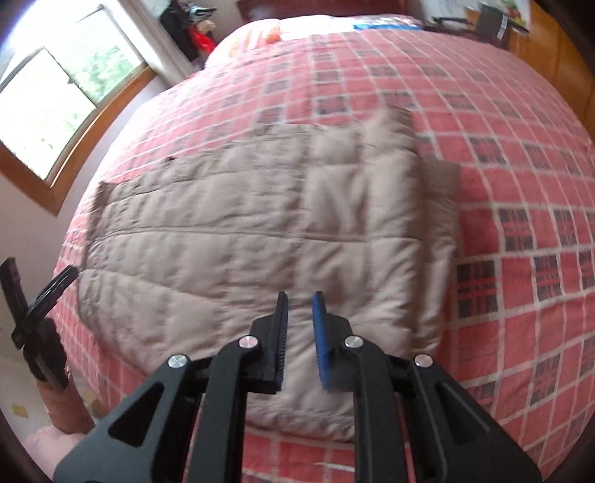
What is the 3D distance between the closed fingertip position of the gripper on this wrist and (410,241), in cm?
7.8

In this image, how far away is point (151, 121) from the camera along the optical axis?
1.728 feet

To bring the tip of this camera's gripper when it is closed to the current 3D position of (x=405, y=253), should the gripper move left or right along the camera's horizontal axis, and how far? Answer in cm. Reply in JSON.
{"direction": "right", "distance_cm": 6.4}

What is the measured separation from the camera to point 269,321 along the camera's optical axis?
0.09 m

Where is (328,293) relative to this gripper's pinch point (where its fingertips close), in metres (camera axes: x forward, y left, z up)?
(0.016, -0.018, 0.003)

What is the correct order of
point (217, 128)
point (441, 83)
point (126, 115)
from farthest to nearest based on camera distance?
point (126, 115)
point (217, 128)
point (441, 83)

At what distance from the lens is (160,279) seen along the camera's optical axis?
189 millimetres

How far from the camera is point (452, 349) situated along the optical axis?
13.2 cm

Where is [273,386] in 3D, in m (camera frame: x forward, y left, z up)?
(0.063, 0.008, -0.047)

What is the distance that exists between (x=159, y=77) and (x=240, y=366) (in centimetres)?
238.7

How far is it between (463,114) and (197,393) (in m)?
0.37

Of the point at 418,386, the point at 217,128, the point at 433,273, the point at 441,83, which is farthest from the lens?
the point at 217,128

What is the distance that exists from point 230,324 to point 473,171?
274mm

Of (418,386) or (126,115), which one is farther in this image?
(126,115)

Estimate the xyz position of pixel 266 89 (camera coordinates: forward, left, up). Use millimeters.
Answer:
(352, 62, 285)

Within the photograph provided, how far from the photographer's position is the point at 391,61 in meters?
0.30

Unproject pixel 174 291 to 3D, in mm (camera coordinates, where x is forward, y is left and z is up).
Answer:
(179, 113, -45)

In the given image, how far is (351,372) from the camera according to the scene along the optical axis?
6.6 centimetres

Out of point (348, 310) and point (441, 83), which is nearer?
point (348, 310)

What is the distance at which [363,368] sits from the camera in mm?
62

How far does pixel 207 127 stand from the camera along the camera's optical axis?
0.36m

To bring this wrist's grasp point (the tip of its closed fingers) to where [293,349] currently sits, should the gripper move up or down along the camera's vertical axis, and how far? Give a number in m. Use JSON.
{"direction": "down", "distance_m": 0.031}

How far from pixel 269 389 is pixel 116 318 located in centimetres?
22.9

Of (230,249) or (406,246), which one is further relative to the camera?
(230,249)

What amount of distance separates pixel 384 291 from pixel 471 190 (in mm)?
152

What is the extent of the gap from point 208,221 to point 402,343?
19.0 centimetres

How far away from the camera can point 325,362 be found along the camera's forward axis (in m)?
0.07
